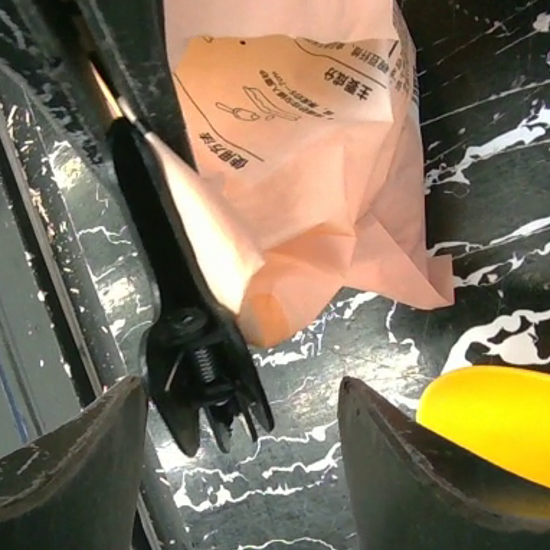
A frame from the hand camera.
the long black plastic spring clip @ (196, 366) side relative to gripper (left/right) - left
